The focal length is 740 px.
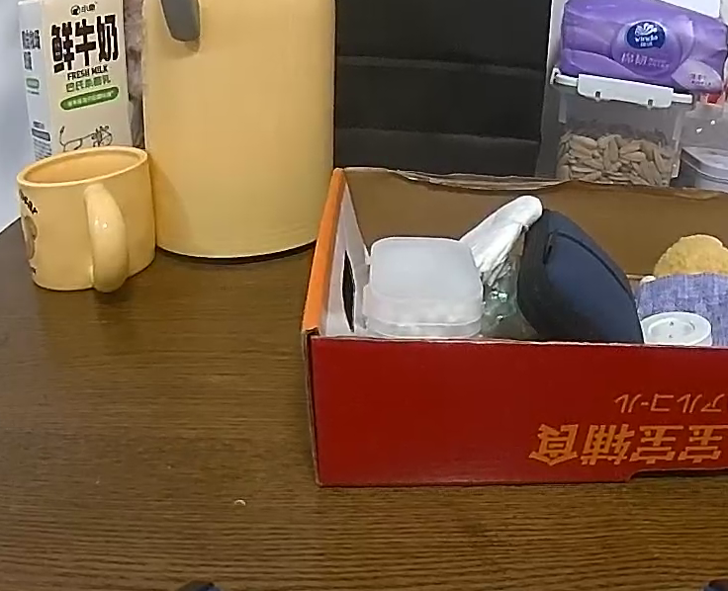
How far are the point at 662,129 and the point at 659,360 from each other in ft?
1.241

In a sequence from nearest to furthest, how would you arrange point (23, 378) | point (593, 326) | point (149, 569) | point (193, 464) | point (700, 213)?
point (149, 569), point (593, 326), point (193, 464), point (23, 378), point (700, 213)

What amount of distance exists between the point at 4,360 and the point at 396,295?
26.3 centimetres

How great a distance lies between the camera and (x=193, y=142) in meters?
0.488

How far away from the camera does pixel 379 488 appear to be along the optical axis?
0.975 feet

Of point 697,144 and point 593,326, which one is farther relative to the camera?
point 697,144

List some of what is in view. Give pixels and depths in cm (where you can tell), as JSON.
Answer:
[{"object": "navy pouch", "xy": [573, 280], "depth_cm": 30.0}, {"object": "yellow thermos", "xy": [236, 52], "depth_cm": 46.4}, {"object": "clear plastic container", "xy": [424, 290]}, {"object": "yellow plush toy", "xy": [716, 255], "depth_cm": 40.6}, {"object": "lilac knitted bag", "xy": [726, 304], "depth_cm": 36.1}, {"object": "open red cardboard box", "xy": [627, 428], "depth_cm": 28.0}]

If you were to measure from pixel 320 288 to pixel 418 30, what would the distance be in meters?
0.366

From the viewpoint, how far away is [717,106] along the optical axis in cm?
64.4

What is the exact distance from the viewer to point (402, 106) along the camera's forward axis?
61.5 centimetres

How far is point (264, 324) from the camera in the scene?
1.419 feet

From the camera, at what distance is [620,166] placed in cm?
59.3

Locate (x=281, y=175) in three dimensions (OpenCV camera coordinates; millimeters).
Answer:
(-58, -84, 508)

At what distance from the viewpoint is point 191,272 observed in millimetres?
507

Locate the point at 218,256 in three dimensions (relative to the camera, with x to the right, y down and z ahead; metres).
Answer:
(-0.103, -0.029, 0.516)

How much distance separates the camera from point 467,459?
288 mm

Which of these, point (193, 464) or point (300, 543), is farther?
point (193, 464)

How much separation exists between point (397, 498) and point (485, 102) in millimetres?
407
